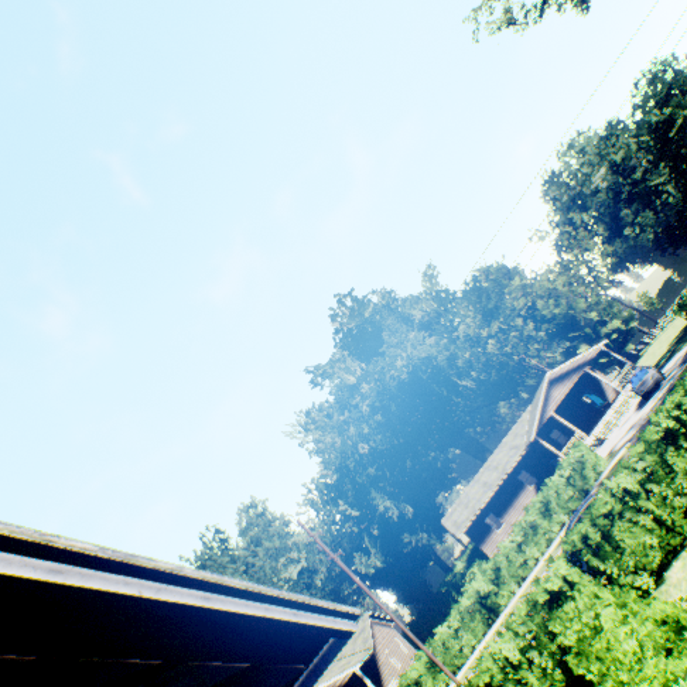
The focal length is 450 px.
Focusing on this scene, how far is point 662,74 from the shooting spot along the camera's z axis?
31657mm

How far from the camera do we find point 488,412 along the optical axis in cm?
6992

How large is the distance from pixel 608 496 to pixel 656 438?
198cm

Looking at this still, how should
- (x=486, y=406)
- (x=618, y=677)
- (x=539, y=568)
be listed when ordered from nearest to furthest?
(x=618, y=677) → (x=539, y=568) → (x=486, y=406)

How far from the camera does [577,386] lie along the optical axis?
42750mm

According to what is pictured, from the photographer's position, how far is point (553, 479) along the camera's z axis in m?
26.9

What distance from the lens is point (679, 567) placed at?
32.8 feet

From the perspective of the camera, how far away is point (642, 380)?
1185 inches

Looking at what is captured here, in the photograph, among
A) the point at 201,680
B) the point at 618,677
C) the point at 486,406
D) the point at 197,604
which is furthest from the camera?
the point at 486,406

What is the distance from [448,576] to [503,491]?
59.8 feet

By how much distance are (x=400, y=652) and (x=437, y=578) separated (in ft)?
133

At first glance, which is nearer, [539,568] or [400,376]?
[539,568]

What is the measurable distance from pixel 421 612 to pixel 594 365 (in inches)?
1596

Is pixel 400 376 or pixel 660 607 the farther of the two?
pixel 400 376

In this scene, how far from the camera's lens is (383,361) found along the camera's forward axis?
215 feet

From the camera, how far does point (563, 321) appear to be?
62330 millimetres

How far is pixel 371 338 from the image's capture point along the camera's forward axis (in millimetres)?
72890

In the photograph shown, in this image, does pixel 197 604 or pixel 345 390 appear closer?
pixel 197 604

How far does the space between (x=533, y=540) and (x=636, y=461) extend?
1701cm

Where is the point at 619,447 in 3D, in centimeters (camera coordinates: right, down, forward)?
(1739, 657, 2741)

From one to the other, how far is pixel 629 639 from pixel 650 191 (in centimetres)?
4013

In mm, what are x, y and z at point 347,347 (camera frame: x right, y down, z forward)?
(809, 765, 72368)

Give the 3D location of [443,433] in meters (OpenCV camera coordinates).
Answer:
(13.59, 12.22, 59.90)
